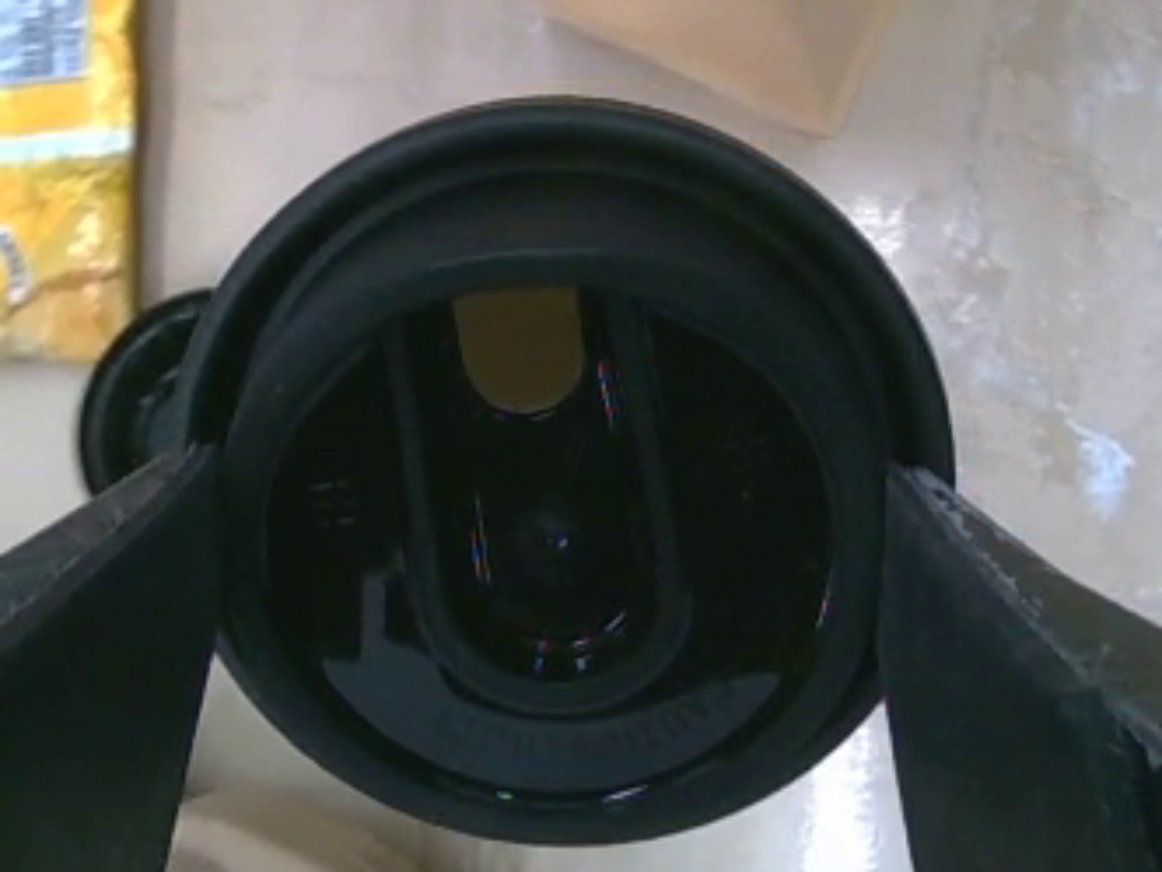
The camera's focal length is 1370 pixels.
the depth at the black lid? 14.5 cm
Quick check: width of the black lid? 7.7 cm
